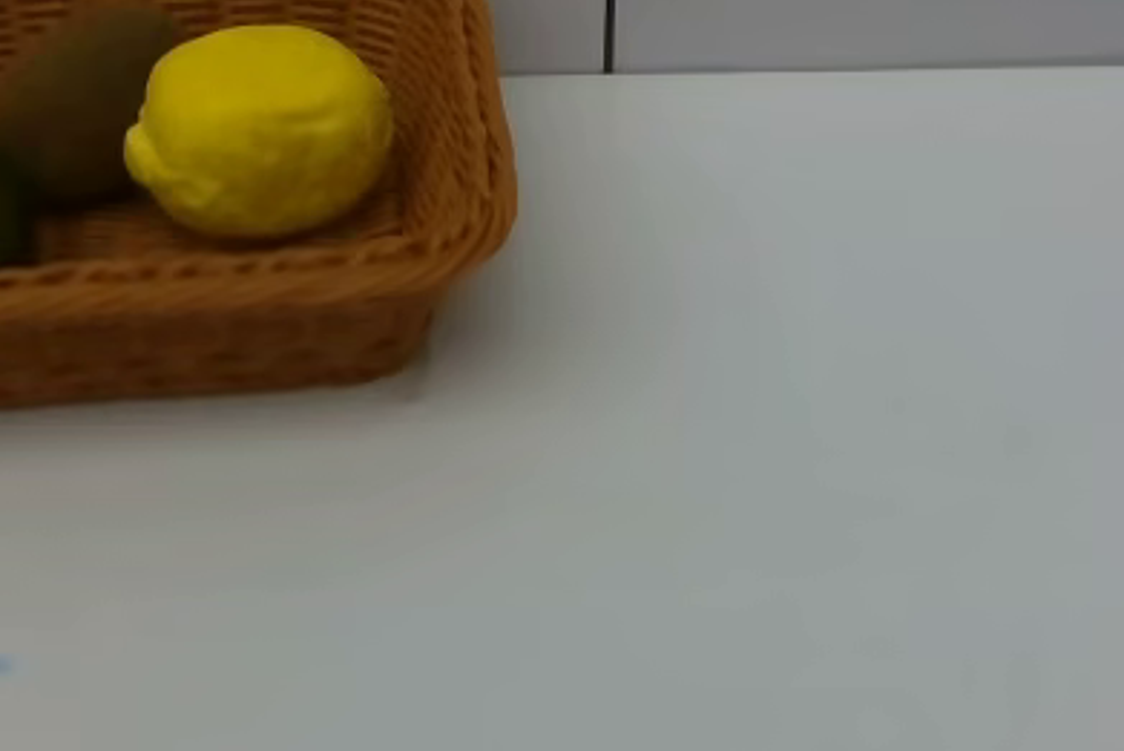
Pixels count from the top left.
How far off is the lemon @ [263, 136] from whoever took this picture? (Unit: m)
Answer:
0.540m
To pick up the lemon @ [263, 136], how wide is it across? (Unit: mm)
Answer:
82mm
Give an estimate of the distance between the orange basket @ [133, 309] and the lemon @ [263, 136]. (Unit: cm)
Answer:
9.0cm
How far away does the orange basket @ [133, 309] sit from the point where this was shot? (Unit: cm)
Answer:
48.1cm
